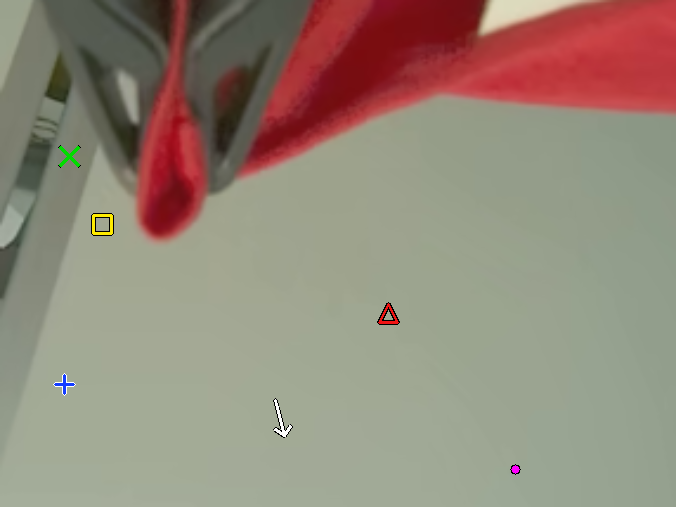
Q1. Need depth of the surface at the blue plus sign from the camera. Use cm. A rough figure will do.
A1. About 63 cm

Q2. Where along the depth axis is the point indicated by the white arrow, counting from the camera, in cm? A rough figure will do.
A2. About 69 cm

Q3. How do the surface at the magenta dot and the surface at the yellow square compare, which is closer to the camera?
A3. The surface at the yellow square

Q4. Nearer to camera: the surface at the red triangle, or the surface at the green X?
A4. The surface at the green X

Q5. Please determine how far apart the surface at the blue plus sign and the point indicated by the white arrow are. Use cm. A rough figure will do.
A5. About 19 cm

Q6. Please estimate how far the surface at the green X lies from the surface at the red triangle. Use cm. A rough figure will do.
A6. About 31 cm

